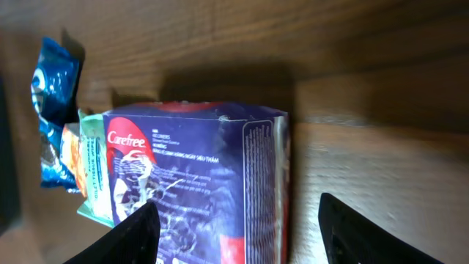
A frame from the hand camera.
If grasping right here misses the packet near (56, 72), was the gripper too far to the right or left in the camera view?
[1] left
[2] right
2
Sweeping your gaze down the frame from its upper edge, which would you notice first, the purple pack or the packet near (56, 72)?
[1] the purple pack
[2] the packet
2
To avoid crossing, the arm entering from the image's right edge should take which object, the packet near (56, 72) or the purple pack?
[1] the purple pack
[2] the packet
1
Does reaching the packet near (56, 72) with the camera take a longer move than reaching the purple pack?
[1] yes
[2] no
1
